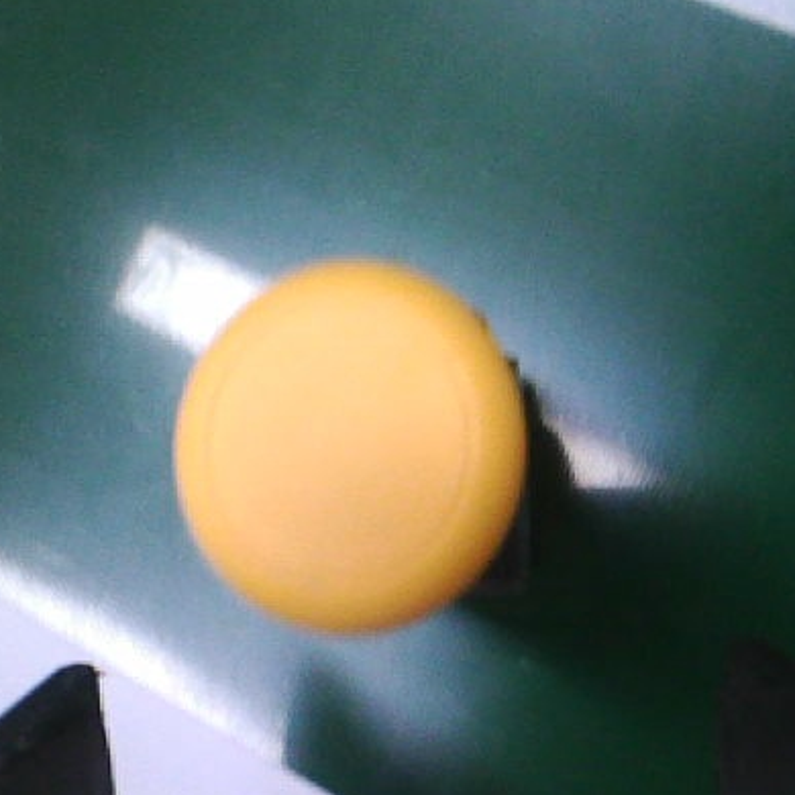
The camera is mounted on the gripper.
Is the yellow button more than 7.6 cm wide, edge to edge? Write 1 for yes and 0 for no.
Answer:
0
